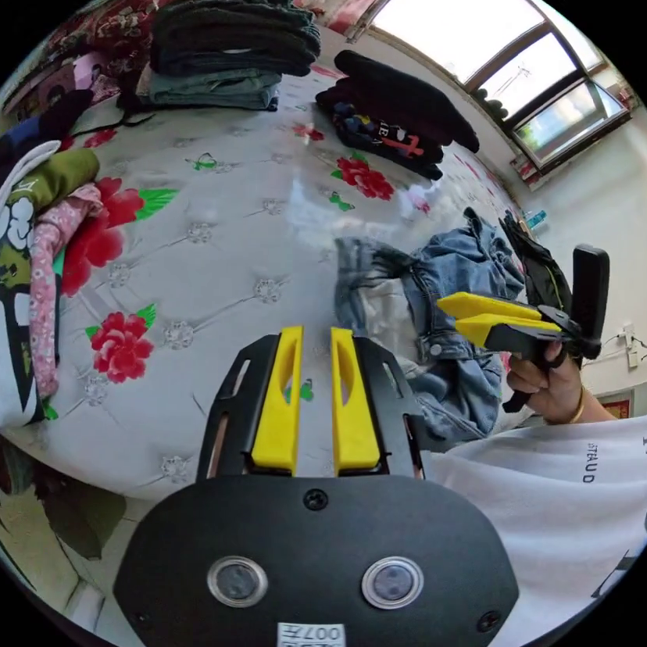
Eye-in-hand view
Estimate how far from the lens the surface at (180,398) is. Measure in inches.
Approx. 7 in
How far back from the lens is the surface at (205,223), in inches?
Approx. 10 in
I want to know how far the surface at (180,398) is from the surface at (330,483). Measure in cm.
Approx. 20 cm
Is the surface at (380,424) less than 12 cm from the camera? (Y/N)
Y
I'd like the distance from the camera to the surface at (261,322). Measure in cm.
Approx. 24 cm
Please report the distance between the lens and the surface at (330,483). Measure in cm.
Approx. 5 cm
